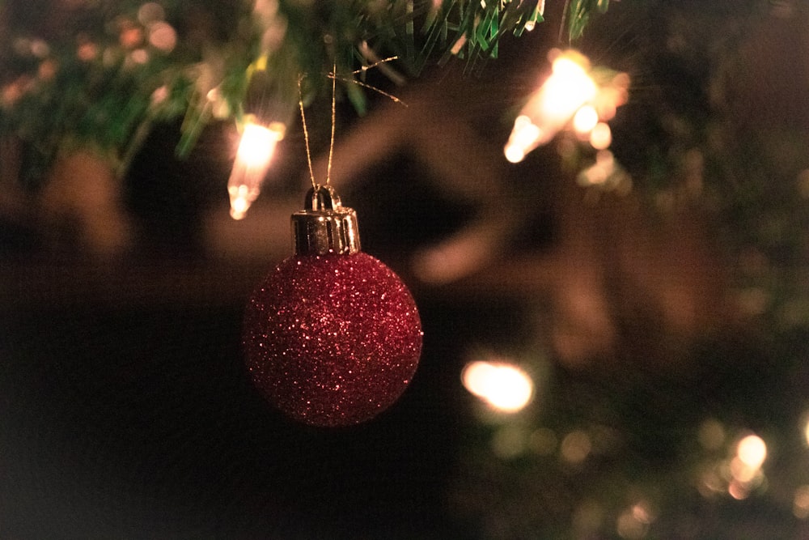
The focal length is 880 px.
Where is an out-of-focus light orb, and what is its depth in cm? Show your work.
Location: (252, 164)
Endpoints: (233, 218), (273, 122)
Apparent size = √((273 − 233)² + (218 − 122)²) = 104 px
Actual size ≈ 2.0 cm
Depth = focal length × actual size / apparent size = 880 × 2.0 / 104 = 16.9 cm
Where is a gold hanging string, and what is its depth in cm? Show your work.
Location: (332, 125)
Endpoints: (328, 184), (336, 63)
Apparent size = √((336 − 328)² + (184 − 63)²) = 121 px
Actual size ≈ 1.8 cm
Depth = focal length × actual size / apparent size = 880 × 1.8 / 121 = 13.1 cm
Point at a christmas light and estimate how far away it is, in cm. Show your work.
Location: (569, 106)
Endpoints: (504, 150), (625, 74)
Apparent size = √((625 − 504)² + (150 − 74)²) = 143 px
Actual size ≈ 2.7 cm
Depth = focal length × actual size / apparent size = 880 × 2.7 / 143 = 16.6 cm
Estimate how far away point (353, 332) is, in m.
0.125
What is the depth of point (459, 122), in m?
0.183
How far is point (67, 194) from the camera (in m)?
0.177
